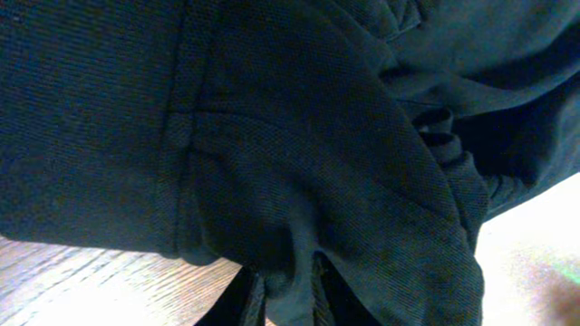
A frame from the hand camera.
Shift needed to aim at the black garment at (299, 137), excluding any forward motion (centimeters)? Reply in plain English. Needs 0.4 centimetres right and 3.6 centimetres up to point at the black garment at (299, 137).
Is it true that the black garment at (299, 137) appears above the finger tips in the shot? Yes.
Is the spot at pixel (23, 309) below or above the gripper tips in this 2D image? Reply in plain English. The spot at pixel (23, 309) appears below the gripper tips in the 2D image.
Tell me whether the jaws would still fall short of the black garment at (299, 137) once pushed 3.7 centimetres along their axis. no
